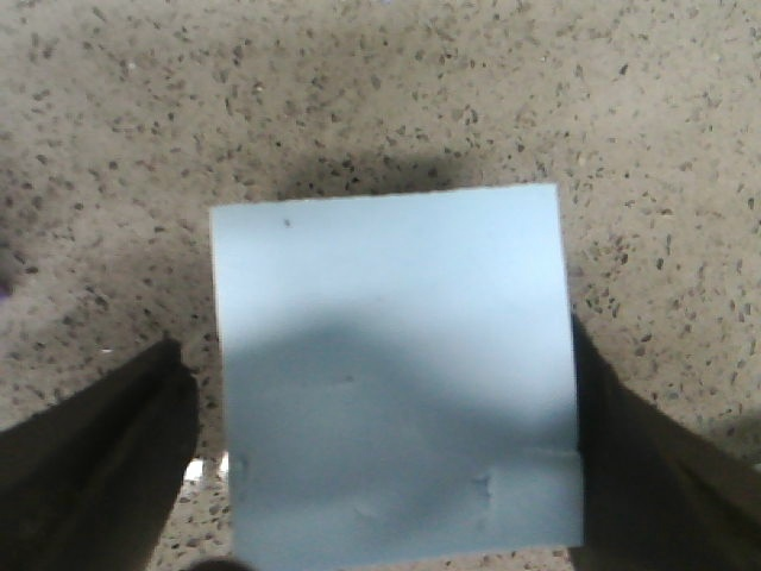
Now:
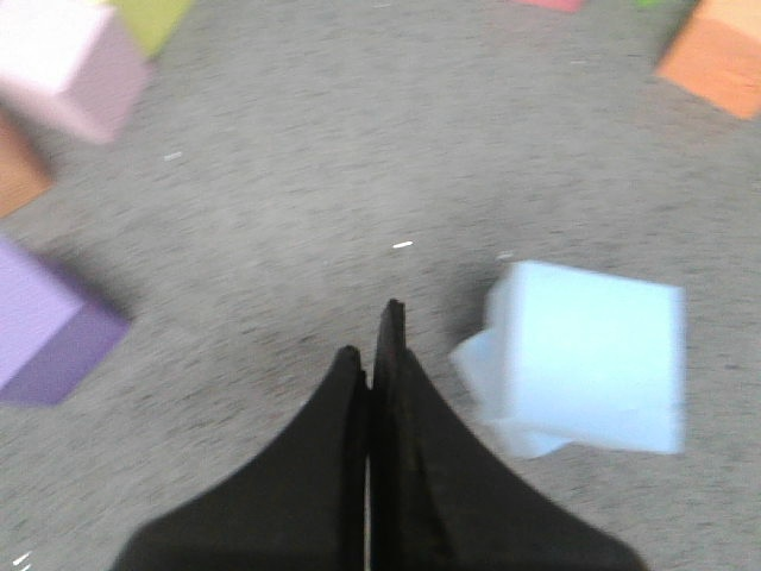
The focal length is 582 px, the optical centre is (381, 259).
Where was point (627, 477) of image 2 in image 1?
out of view
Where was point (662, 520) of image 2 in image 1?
out of view
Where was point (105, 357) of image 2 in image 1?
out of view
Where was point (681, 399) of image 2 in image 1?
out of view
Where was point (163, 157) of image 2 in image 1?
out of view
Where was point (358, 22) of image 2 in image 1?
out of view
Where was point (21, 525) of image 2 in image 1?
out of view
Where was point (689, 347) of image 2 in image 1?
out of view
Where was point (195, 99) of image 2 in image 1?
out of view
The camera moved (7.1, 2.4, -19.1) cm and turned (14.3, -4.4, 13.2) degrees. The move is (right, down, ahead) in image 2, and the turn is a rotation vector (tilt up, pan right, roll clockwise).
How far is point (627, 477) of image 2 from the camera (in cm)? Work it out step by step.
Match in image 1: out of view, so can't triangulate
Estimated depth ≈ 31.1 cm
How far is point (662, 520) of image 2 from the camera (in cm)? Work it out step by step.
Match in image 1: out of view, so can't triangulate
Estimated depth ≈ 30.5 cm
